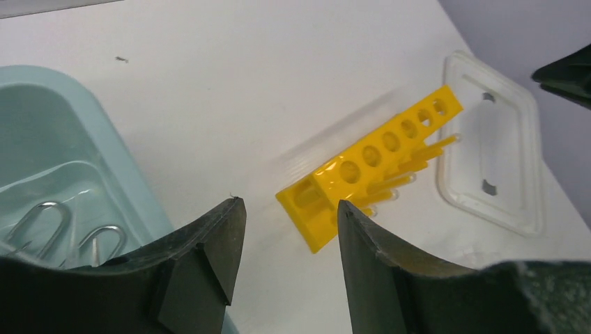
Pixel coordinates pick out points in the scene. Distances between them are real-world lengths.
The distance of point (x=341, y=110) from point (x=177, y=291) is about thirty-seven centimetres.
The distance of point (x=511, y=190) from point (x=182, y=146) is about fifty-one centimetres.
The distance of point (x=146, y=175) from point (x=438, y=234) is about thirty-seven centimetres.
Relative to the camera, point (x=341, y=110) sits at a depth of forty-one centimetres.
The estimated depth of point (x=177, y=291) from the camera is seven centimetres.
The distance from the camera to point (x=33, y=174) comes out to twenty-two centimetres.
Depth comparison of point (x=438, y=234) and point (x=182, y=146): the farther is point (x=438, y=234).
